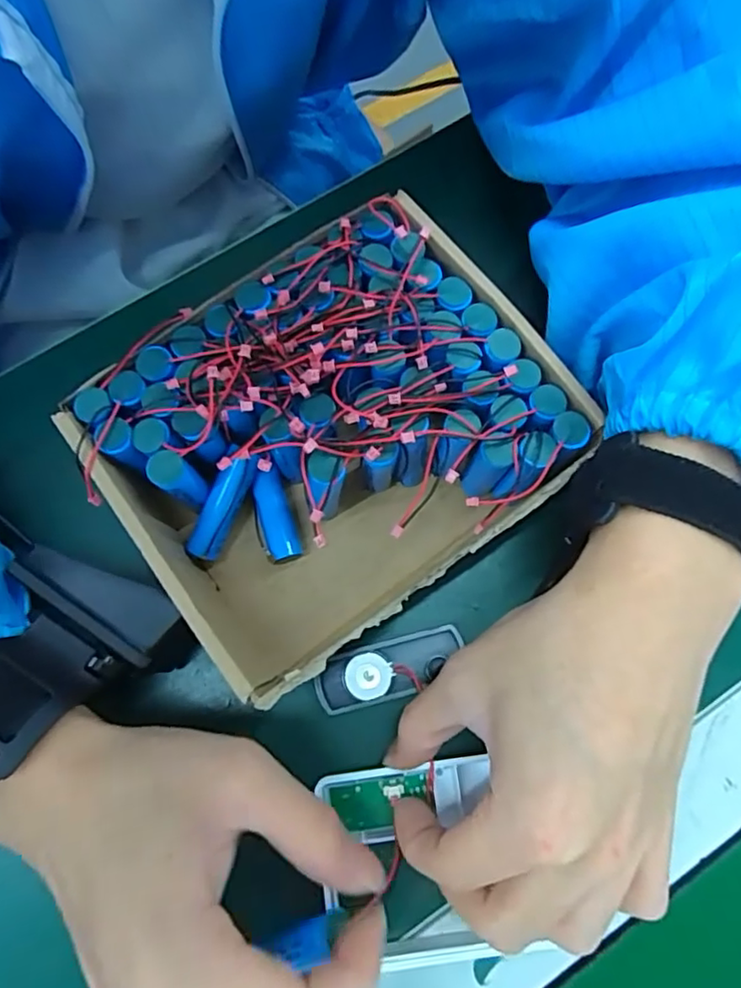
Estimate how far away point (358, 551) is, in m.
0.212
